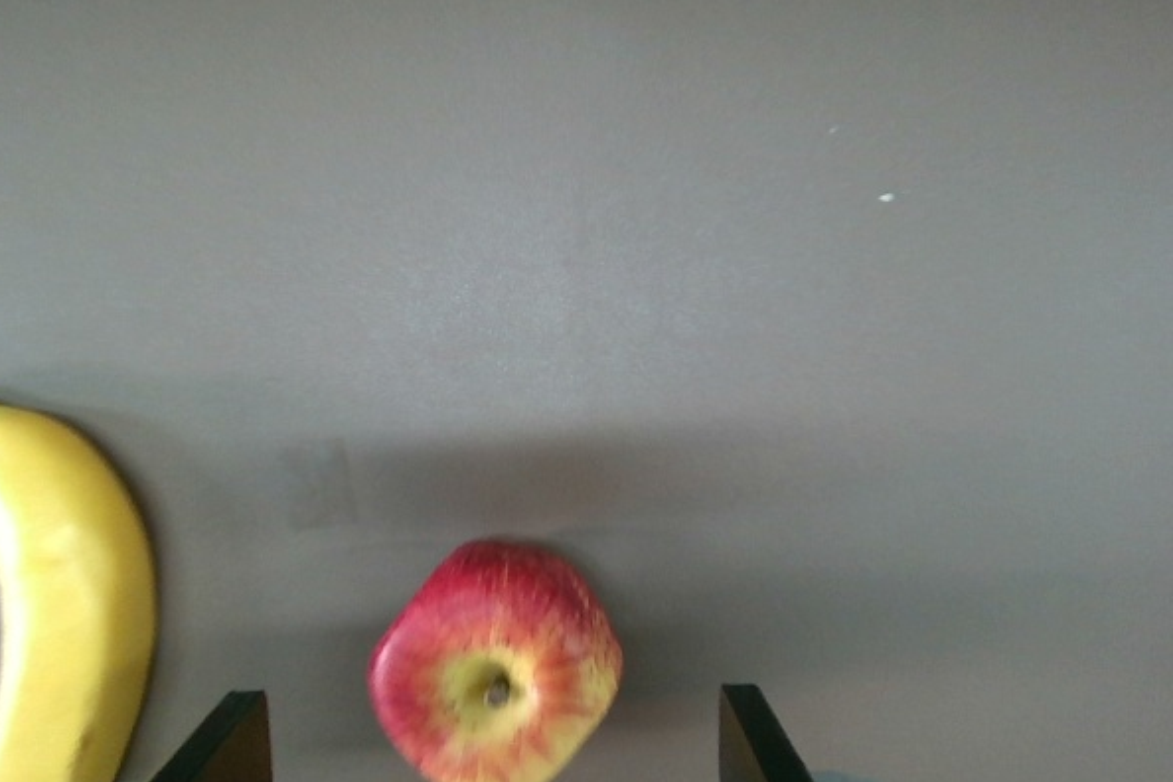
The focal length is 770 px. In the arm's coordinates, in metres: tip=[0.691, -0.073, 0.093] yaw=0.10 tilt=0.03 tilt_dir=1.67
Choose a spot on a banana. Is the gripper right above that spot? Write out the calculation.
Banana: pixel (52, 607)
Going straight down, the gripper lands at: (509, 634)
Error right in the image ~ -0.139 m
Error up in the image ~ 0.003 m
Image right, in the arm's axes = (cos(yaw), sin(yaw)) = (cos(0.10), sin(0.10)) = (0.995, 0.100)
Image up, in the arm's axes = (-sin(yaw), cos(yaw)) = (-0.100, 0.995)
Move = error right * image right + error up * image up = -0.139 * (0.995, 0.100) + 0.003 * (-0.100, 0.995) = (-0.139, -0.011) m
Goal = tip + move = (0.691, -0.073) + (-0.139, -0.011) = (0.552, -0.084) m
Length of the move = sqrt((-0.139)**2 + (-0.011)**2) = 0.139 m
Lined up (within 0.02 m)? 0.139 >= 0.02, so no
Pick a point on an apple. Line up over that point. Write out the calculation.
Apple: pixel (494, 674)
Going straight down, the gripper lands at: (509, 634)
Error right in the image ~ -0.004 m
Error up in the image ~ -0.014 m
Image right, in the arm's axes = (cos(yaw), sin(yaw)) = (cos(0.10), sin(0.10)) = (0.995, 0.100)
Image up, in the arm's axes = (-sin(yaw), cos(yaw)) = (-0.100, 0.995)
Move = error right * image right + error up * image up = -0.004 * (0.995, 0.100) + (-0.014) * (-0.100, 0.995) = (-0.003, -0.014) m
Goal = tip + move = (0.691, -0.073) + (-0.003, -0.014) = (0.688, -0.087) m
Length of the move = sqrt((-0.003)**2 + (-0.014)**2) = 0.014 m
Lined up before the move (within 0.02 m)? 0.014 < 0.02, so yes
